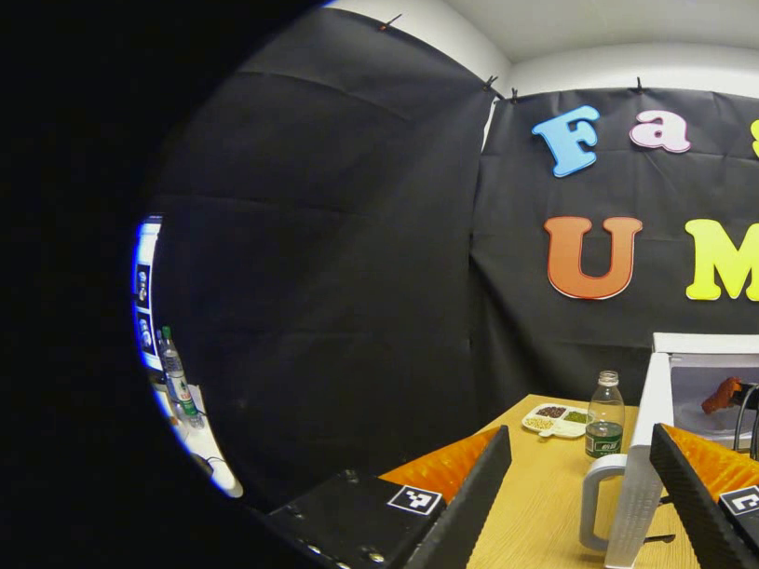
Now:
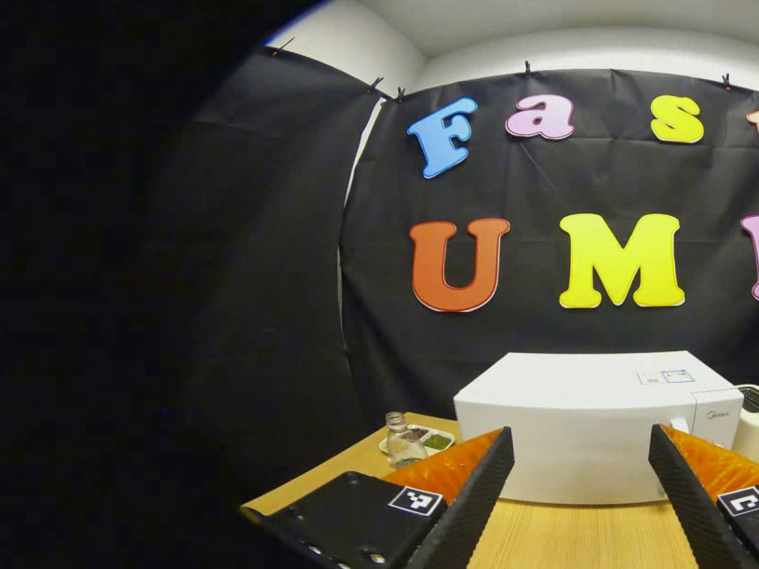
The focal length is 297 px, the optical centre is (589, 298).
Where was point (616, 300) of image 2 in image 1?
[733, 294]
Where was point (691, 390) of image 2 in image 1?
out of view
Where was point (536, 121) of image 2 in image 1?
[657, 134]
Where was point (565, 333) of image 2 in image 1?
[689, 321]
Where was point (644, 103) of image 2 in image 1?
[745, 126]
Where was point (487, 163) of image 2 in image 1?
[615, 168]
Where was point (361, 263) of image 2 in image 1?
[492, 249]
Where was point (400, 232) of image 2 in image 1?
[534, 224]
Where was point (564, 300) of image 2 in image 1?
[690, 292]
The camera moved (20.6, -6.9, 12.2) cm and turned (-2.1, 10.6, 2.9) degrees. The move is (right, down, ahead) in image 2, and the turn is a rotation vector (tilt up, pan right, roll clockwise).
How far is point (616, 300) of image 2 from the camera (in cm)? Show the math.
Match in image 1: (733, 294)
Lens distortion: too large to triangulate
Estimated depth ≈ 78.4 cm
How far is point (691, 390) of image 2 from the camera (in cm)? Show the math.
Match in image 1: out of view, so can't triangulate
Estimated depth ≈ 37.2 cm
